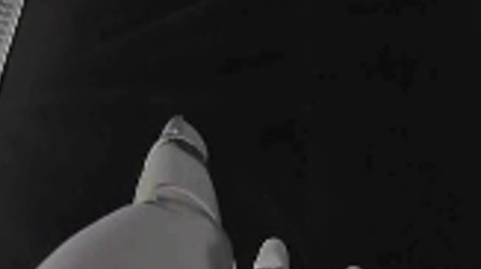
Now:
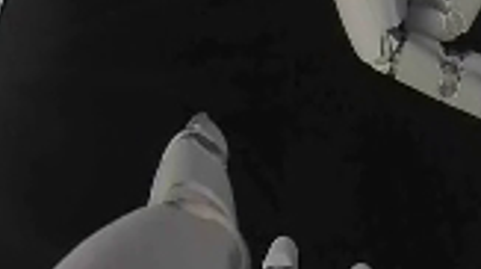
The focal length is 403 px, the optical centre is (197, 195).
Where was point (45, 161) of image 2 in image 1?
[64, 184]
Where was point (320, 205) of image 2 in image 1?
[342, 213]
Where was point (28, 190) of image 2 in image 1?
[48, 215]
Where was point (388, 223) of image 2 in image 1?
[411, 227]
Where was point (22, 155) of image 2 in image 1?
[40, 180]
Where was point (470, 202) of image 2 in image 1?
out of view
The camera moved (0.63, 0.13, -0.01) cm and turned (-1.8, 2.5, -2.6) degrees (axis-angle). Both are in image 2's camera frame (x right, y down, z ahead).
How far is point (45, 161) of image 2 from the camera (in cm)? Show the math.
In image 1: (64, 184)
Lens distortion: too large to triangulate
Depth by eye ≈ 101.3 cm
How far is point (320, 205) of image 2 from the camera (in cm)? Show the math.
In image 1: (342, 213)
Lens distortion: too large to triangulate
Depth by eye ≈ 62.4 cm
